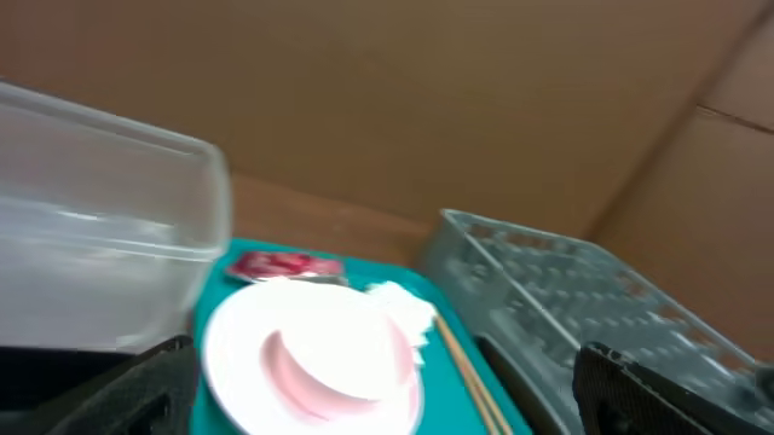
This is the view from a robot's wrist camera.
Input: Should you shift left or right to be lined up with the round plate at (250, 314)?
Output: left
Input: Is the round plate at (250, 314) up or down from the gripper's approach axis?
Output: down
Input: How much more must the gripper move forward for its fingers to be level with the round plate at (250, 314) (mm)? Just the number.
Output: 194
